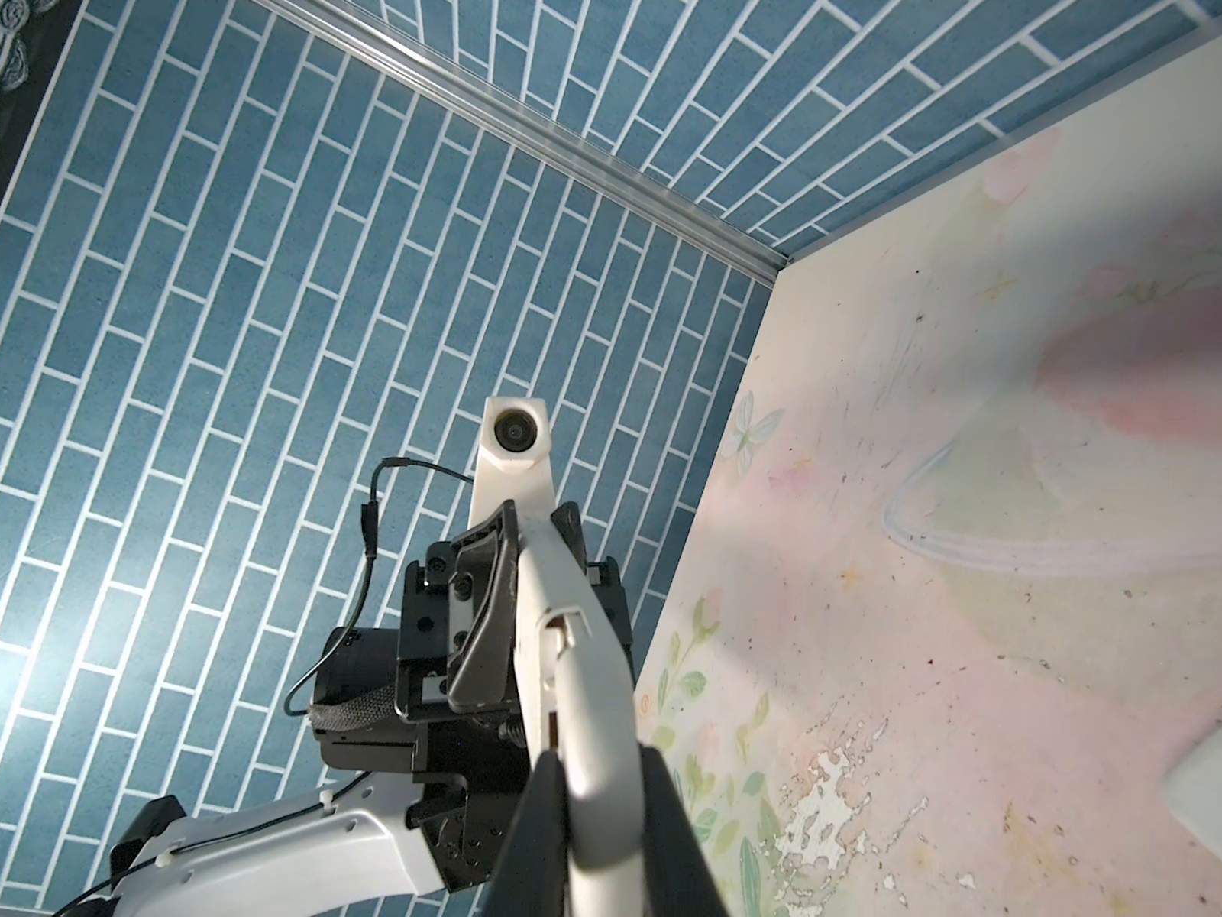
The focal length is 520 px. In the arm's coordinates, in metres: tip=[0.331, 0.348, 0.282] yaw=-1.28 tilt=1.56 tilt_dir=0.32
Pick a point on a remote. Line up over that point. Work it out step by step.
Remote: pixel (564, 605)
Spot straight below the gripper: right of the picture
Gap right in the picture ≈ 0.006 m (as if seen from straight overhead; perspective puts the point's pixel left of the landing spot)
Gap up in the picture ≈ 0.031 m
Picture right, in the arm's axes = (cos(yaw), sin(yaw)) = (cos(-1.28), sin(-1.28)) = (0.287, -0.958)
Picture up, in the arm's axes = (-sin(yaw), cos(yaw)) = (0.958, 0.287)
Move = gap right · picture right + gap up · picture up = 0.006 · (0.287, -0.958) + 0.031 · (0.958, 0.287) = (0.031, 0.003) m
Goal = tip + move = (0.331, 0.348) + (0.031, 0.003) = (0.362, 0.351) m
Distance to move = √(0.031² + 0.003²) = 0.031 m
Already lined up (within 0.02 m)? 0.031 ≥ 0.02, so no
